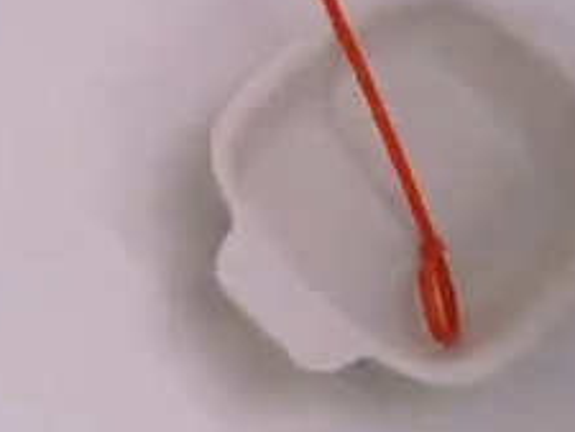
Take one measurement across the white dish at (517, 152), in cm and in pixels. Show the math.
Physical span ≈ 14.8 cm
Edges: (275, 57), (545, 326)
Span in pixels = √((545 - 275)² + (326 - 57)²) = 381 px
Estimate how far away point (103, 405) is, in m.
0.342
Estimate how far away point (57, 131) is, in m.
0.394
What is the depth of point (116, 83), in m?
0.417
